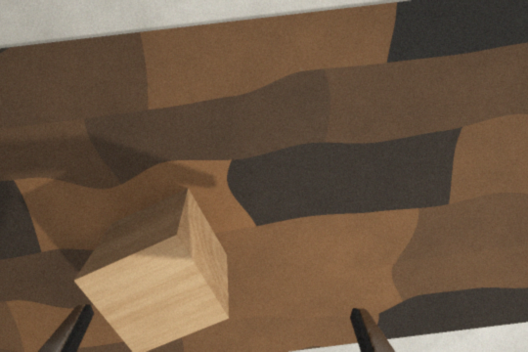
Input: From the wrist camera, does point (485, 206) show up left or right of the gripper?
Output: right
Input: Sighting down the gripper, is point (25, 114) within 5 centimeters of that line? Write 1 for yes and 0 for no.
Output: 0
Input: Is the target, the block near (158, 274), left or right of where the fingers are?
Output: left
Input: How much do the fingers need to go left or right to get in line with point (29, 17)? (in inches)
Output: left 3.7 inches
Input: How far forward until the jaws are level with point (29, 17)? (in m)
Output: approximately 0.086 meters
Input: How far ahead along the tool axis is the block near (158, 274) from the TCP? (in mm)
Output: approximately 17 millimeters
